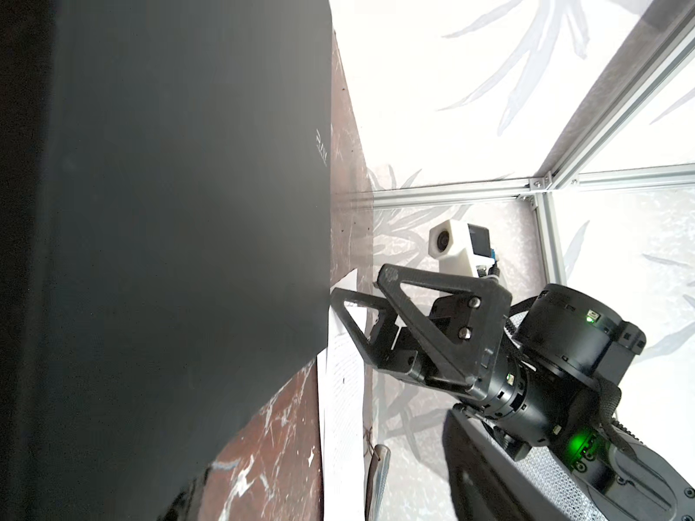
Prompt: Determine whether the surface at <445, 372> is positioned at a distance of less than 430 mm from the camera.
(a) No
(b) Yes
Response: (b) Yes

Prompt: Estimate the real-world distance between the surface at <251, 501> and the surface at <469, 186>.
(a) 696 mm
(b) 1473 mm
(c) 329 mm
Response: (a) 696 mm

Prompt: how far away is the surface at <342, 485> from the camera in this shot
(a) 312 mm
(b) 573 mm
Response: (a) 312 mm

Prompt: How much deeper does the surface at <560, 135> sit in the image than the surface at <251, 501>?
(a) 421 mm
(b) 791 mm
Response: (a) 421 mm

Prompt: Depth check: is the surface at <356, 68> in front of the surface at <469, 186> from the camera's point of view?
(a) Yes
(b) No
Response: (a) Yes

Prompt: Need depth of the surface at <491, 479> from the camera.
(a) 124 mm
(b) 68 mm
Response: (b) 68 mm

